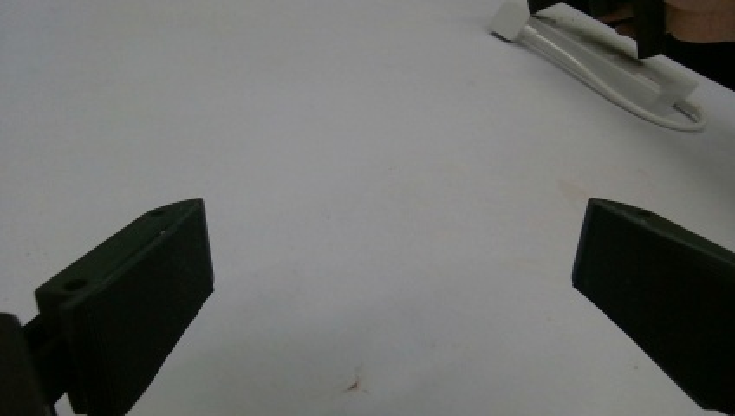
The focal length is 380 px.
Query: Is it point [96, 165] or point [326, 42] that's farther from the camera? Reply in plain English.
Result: That would be point [326, 42].
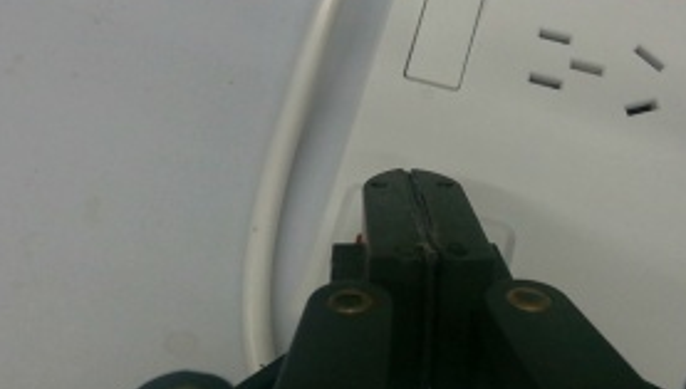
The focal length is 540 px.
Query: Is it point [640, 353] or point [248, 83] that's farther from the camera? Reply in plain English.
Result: That would be point [248, 83].
